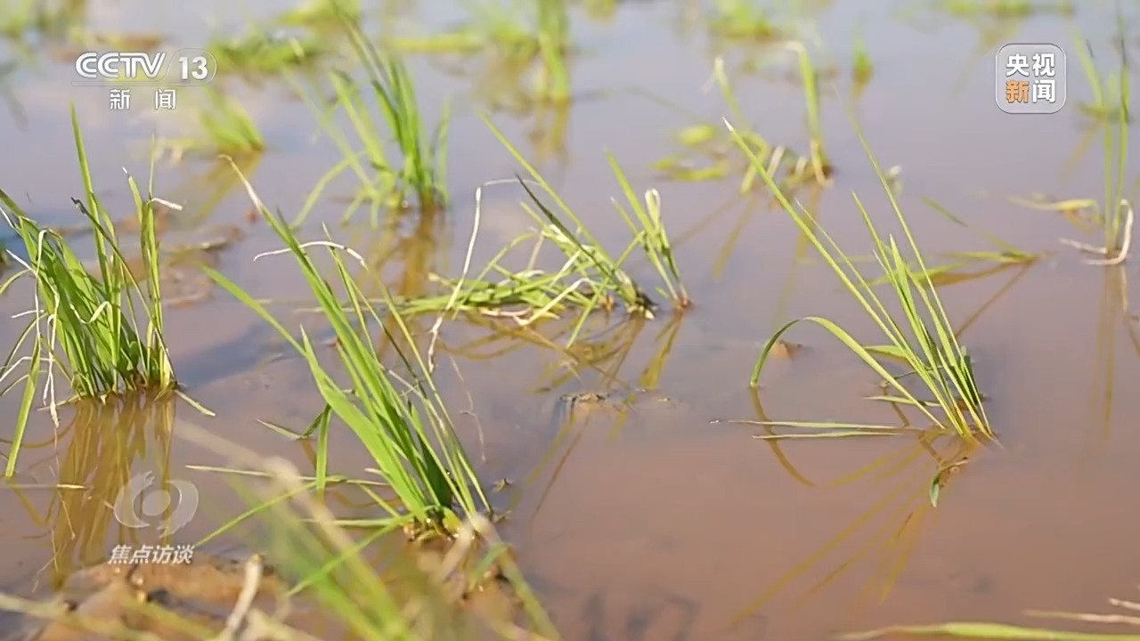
Q: Roughly how long would you say the clump of rice plants at (379, 393) is? (in mm) Tell me briefly.
A: Best guess, 200 millimetres.
